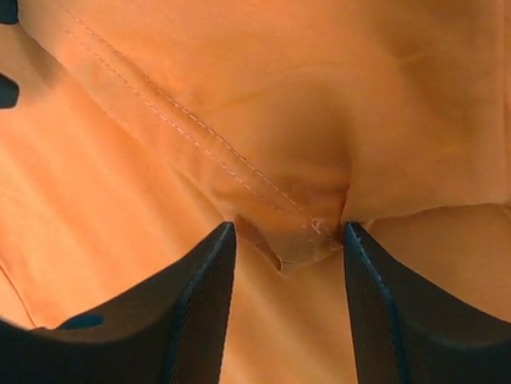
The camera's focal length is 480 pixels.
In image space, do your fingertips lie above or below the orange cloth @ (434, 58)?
Below
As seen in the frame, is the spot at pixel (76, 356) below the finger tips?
Yes
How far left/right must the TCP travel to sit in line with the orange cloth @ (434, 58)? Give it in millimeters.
Right 40mm
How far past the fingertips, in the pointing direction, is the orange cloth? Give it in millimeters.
26mm
